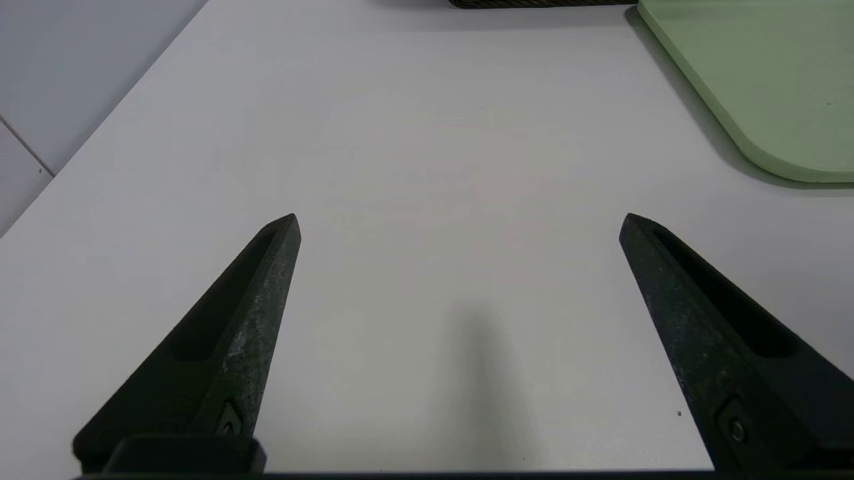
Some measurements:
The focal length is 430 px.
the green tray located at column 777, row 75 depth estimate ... 32cm
